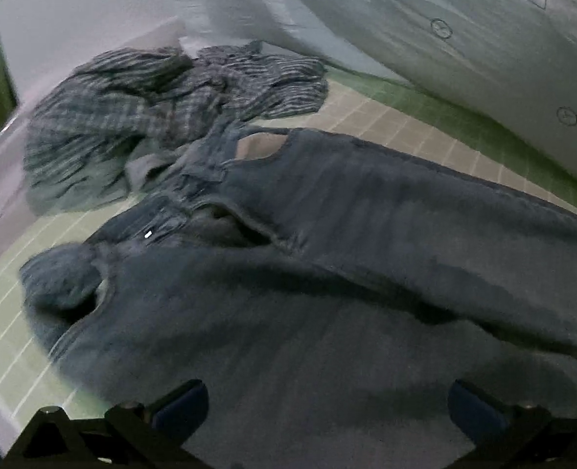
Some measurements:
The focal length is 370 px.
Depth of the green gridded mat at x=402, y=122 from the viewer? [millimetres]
about 484 mm
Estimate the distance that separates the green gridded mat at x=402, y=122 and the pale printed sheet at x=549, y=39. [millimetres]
about 245 mm
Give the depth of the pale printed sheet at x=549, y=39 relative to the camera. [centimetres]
about 27.2 cm
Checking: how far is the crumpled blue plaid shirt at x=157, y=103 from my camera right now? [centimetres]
about 37.1 cm
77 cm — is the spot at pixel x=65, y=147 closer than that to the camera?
yes
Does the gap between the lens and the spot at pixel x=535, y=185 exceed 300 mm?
yes
